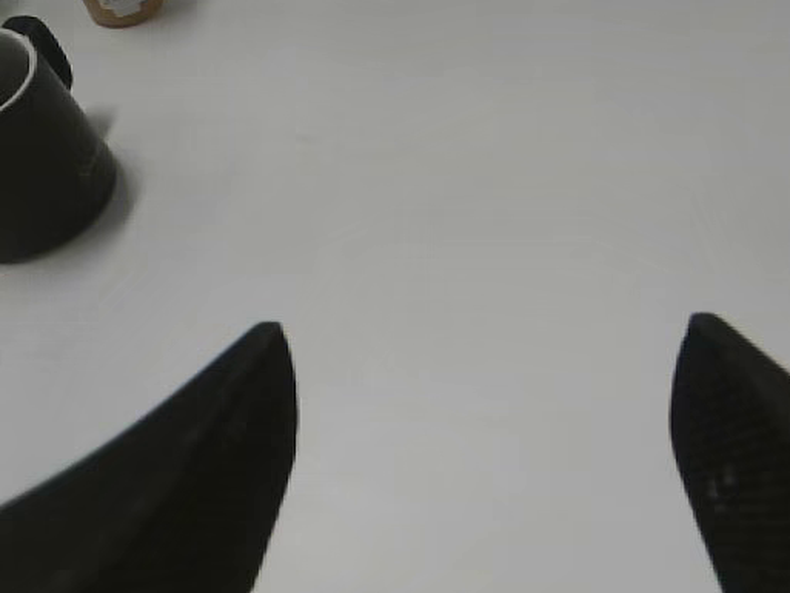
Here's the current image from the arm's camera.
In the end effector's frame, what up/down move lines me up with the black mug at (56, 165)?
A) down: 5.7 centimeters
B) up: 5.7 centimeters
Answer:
A
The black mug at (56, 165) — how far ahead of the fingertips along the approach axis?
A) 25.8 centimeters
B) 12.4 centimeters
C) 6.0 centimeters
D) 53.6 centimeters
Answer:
A
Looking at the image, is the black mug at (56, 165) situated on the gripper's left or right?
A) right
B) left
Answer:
B
